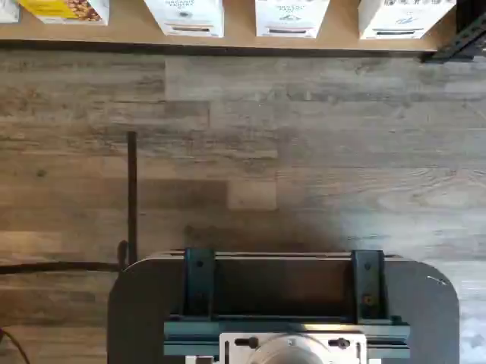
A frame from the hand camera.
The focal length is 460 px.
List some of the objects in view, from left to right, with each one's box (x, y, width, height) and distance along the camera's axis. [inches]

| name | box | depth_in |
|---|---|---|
| white box | [145, 0, 79, 37] | 32.4 |
| white box | [255, 0, 75, 38] | 31.8 |
| white box | [358, 0, 98, 39] | 31.2 |

